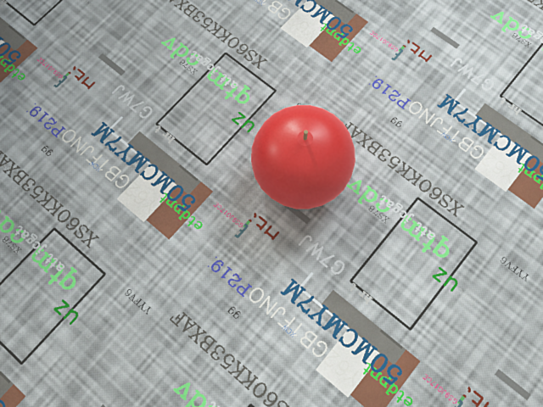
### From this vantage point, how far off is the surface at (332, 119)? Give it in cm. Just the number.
39.2

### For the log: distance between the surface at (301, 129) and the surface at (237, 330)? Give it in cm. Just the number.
14.5

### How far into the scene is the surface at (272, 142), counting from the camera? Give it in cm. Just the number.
38.4

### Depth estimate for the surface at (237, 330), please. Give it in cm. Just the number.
40.9

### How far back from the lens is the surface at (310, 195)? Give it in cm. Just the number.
38.7

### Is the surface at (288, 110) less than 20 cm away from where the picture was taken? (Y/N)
N

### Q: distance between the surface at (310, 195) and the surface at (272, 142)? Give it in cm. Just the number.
4.3

